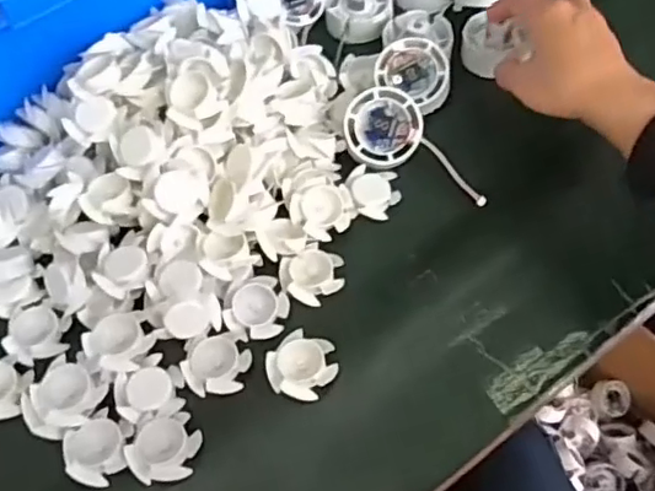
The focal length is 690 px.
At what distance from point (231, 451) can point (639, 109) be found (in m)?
0.302

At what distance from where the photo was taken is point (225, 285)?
0.438m

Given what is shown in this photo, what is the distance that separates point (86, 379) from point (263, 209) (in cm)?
15.1

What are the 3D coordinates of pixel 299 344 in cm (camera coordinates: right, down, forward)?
(-1.7, 5.9, 41.5)

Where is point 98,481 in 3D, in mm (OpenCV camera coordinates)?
(-127, 132, 383)

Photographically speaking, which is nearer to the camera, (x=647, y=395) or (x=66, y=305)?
(x=66, y=305)

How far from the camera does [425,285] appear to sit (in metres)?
0.468

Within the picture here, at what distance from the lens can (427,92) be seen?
1.666 feet

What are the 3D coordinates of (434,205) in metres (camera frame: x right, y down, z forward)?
(0.076, -0.028, 0.489)

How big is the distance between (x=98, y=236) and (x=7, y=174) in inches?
3.30

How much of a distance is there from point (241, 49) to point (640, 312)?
317 millimetres

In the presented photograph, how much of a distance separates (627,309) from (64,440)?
34.8 cm

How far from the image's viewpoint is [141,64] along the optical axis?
1.539ft

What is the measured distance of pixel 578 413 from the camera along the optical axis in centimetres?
99.9

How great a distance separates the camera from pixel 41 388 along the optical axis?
398 millimetres

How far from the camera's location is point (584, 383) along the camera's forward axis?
1.067m

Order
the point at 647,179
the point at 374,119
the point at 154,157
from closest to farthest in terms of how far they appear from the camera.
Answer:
the point at 647,179, the point at 154,157, the point at 374,119

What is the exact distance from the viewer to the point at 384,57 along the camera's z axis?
51.4cm

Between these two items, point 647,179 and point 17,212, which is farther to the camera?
point 17,212

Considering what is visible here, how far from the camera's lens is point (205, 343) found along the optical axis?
0.420 metres

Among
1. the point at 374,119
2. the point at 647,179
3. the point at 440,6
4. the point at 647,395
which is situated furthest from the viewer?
the point at 647,395

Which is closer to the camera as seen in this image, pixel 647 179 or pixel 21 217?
pixel 647 179

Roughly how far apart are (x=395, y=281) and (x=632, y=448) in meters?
0.687
